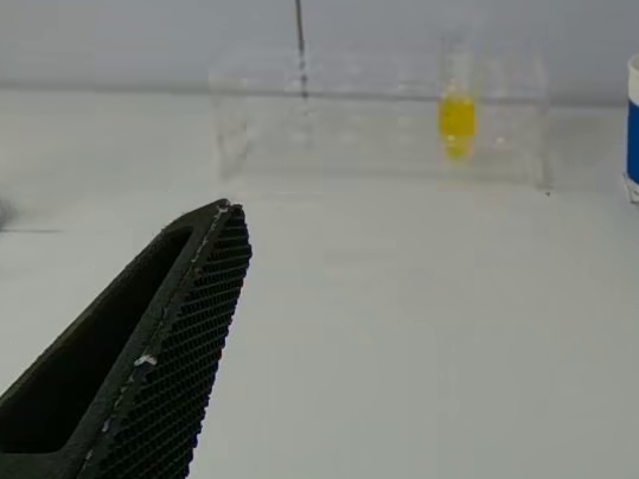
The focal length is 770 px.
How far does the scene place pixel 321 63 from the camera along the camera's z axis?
72.9cm

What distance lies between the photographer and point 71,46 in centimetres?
76.5

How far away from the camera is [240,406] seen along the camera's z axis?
37.1cm

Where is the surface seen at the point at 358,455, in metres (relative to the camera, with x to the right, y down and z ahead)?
(0.018, 0.093, 0.334)

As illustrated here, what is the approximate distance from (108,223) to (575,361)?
315 millimetres

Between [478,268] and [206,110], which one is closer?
[478,268]

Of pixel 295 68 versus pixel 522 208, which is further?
pixel 295 68

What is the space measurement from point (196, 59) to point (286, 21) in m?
0.09

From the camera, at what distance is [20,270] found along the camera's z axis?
19.36 inches

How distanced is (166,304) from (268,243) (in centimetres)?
39.5

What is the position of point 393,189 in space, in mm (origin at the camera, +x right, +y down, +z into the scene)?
(54, -36, 557)

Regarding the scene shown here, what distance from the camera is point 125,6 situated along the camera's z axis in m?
0.74

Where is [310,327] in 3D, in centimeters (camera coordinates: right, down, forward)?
(-0.3, 4.7, 41.8)

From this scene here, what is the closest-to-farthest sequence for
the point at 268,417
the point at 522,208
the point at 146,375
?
the point at 146,375 < the point at 268,417 < the point at 522,208

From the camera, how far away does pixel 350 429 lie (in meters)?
0.35

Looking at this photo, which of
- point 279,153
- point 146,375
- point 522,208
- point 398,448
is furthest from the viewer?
point 279,153

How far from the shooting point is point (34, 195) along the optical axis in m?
0.58

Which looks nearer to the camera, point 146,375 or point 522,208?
point 146,375

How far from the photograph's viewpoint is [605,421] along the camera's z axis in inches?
13.21

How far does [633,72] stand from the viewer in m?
0.49

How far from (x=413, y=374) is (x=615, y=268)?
15.7cm

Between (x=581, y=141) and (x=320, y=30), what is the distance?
0.847 feet

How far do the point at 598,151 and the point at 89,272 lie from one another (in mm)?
381
